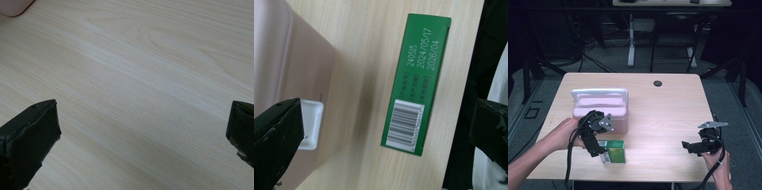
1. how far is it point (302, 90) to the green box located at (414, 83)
12.6cm
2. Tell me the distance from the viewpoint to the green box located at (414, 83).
11.3cm
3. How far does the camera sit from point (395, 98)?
11.5cm
